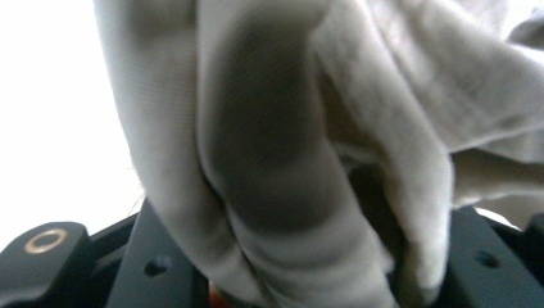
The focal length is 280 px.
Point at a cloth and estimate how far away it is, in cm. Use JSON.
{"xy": [276, 93], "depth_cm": 4.9}
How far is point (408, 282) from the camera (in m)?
0.06
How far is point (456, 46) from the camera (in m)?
0.06
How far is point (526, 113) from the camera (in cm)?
5.8
